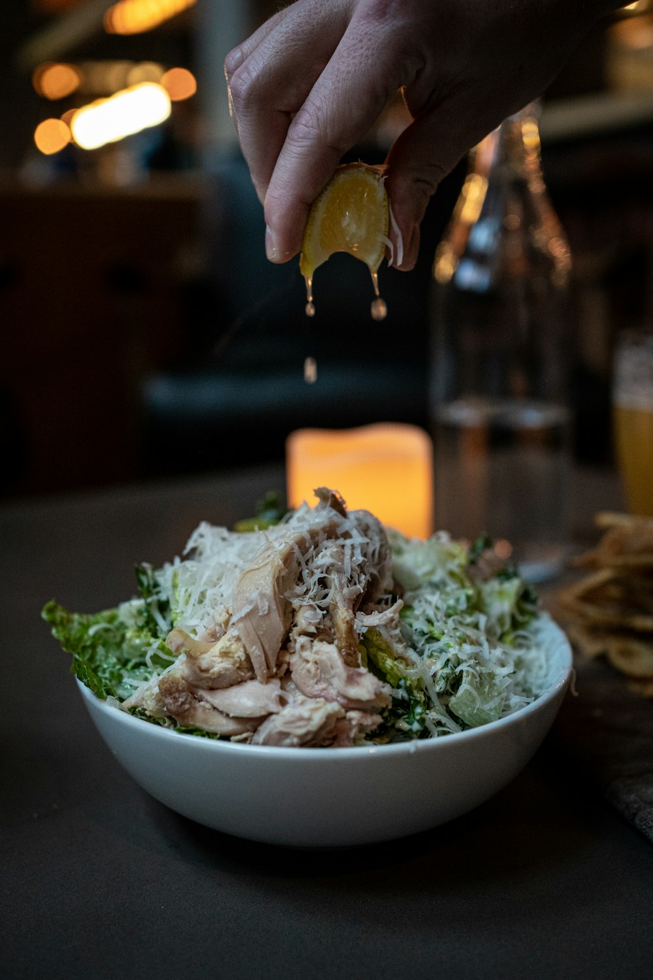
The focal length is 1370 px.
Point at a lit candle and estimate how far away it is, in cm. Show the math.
Position in the image: (366, 472)
Edge pixels: (286, 450), (431, 489)
Size in pixels = √((431 - 286)² + (489 - 450)²) = 150 px
True size ≈ 8.6 cm
Depth = focal length · true size / size in pixels = 1370 · 8.6 / 150 = 78.5 cm
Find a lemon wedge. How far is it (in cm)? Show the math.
Position in the image: (349, 225)
Edge pixels: (311, 315), (360, 164)
Size in pixels = √((360 - 311)² + (315 - 164)²) = 159 px
True size ≈ 5.8 cm
Depth = focal length · true size / size in pixels = 1370 · 5.8 / 159 = 50.0 cm
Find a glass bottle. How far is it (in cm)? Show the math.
Position in the image: (504, 355)
Edge pixels: (504, 123), (524, 574)
Size in pixels = √((524 - 504)² + (574 - 123)²) = 451 px
True size ≈ 27.8 cm
Depth = focal length · true size / size in pixels = 1370 · 27.8 / 451 = 84.4 cm
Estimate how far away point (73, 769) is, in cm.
52.7
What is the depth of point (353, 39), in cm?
46.9
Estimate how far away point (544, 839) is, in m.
0.47
